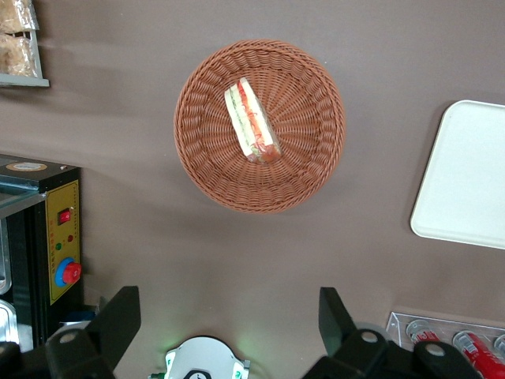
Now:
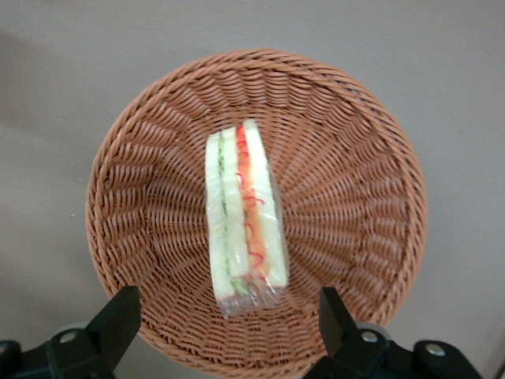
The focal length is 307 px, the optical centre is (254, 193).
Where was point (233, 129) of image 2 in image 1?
[235, 85]
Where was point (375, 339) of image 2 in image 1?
on the gripper
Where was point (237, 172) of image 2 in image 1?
[242, 104]
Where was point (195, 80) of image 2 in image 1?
[211, 65]
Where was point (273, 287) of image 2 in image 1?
[267, 145]
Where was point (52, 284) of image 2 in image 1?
[163, 195]
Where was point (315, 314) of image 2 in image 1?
[304, 174]
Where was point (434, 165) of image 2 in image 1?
[350, 75]
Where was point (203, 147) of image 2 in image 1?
[223, 99]
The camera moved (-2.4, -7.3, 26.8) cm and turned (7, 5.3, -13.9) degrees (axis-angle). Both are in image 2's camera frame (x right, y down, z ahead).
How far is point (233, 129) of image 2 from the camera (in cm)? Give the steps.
Same point in image 1: (235, 85)
Lens distortion: small
Without the rotation = (235, 85) rotated by (-7, -5.3, 13.9) degrees = (229, 120)
Parallax in y = 120 − 129 = -9 px, too small to triangulate
Estimated depth ≈ 26.6 cm
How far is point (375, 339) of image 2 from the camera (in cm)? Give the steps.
Same point in image 1: it moves with the camera, so can't triangulate
Estimated depth ≈ 10.1 cm
